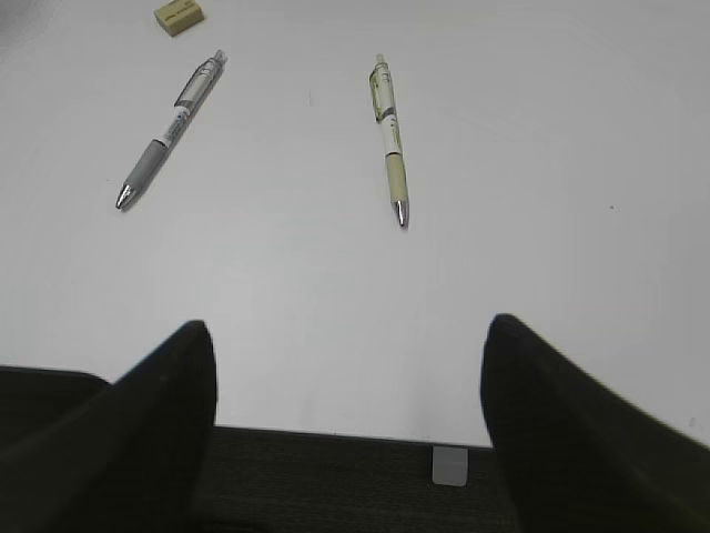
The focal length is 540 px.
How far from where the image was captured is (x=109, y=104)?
1.321 ft

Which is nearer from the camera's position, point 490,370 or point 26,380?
point 490,370

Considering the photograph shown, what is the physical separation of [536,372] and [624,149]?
34.7 centimetres

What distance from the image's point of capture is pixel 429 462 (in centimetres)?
98.3

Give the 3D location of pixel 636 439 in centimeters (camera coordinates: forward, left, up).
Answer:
(7.4, -3.8, -2.6)

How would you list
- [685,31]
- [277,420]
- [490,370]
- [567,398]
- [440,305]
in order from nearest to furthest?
[567,398] → [490,370] → [277,420] → [440,305] → [685,31]

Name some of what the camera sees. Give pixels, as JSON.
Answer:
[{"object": "eraser", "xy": [179, 12]}]

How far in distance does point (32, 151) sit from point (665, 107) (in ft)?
1.497

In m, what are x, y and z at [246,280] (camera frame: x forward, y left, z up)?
(0.345, 0.070, -0.022)

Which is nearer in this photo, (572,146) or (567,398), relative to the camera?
(567,398)

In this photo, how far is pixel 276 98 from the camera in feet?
1.333

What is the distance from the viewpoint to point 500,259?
0.352m

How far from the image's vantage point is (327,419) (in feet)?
1.016

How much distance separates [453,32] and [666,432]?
1.343 feet

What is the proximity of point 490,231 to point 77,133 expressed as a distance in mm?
299

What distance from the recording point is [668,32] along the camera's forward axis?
436 millimetres

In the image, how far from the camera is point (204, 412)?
11.1 cm

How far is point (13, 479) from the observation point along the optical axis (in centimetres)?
6.6
